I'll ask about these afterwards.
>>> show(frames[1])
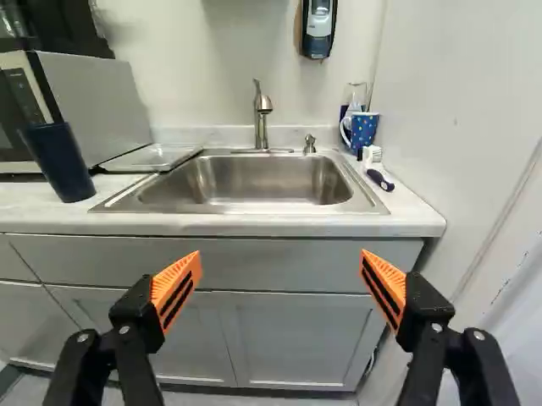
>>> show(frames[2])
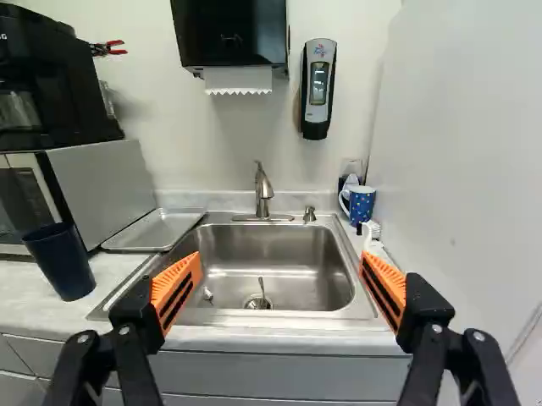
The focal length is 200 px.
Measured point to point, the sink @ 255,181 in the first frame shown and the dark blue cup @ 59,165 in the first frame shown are five hundred fifty-seven millimetres apart.
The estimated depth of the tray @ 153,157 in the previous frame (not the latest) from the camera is seven hundred sixty-two millimetres.
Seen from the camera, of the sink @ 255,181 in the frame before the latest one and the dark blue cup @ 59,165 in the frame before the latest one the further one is the sink.
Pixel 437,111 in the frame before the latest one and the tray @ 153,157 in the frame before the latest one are eight hundred seventy-three millimetres apart.
